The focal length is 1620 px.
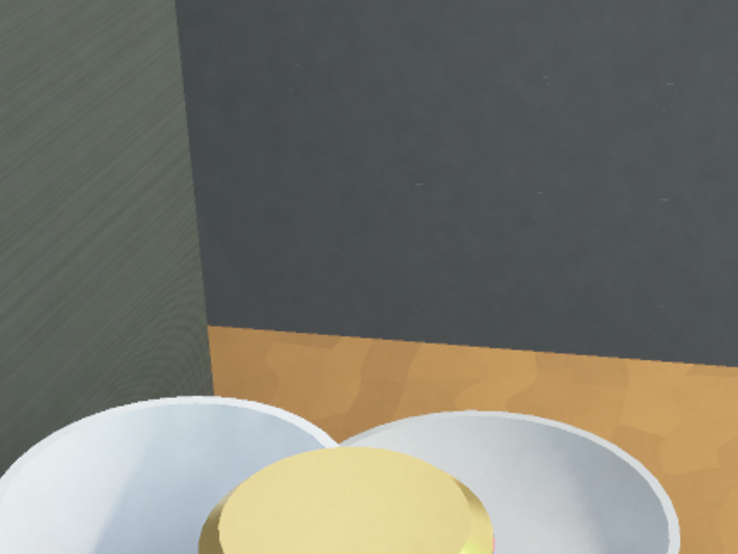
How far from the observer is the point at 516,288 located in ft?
2.57

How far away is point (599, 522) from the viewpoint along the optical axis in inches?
18.96

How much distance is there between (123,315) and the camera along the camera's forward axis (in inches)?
18.67

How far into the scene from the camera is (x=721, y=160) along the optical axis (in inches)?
28.66

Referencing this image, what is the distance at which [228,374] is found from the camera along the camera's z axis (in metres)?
0.58

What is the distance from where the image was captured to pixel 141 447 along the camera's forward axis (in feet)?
1.30

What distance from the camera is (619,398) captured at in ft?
1.82

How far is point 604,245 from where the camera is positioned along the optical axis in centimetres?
76.1

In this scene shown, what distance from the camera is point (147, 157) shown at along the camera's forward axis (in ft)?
1.55
